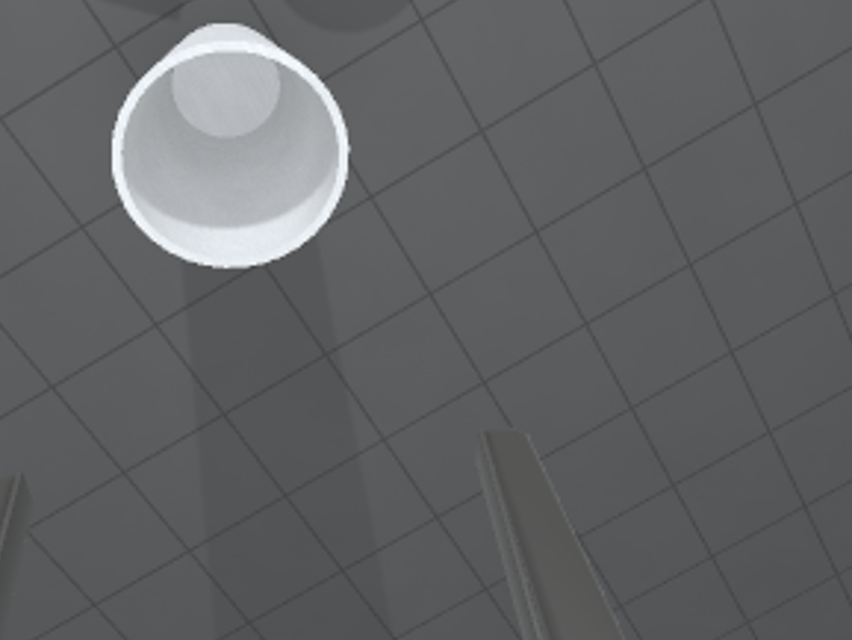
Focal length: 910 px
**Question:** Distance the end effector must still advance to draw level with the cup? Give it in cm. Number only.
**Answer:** 24.1

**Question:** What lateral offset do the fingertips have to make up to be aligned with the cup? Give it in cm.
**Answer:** left by 1.3

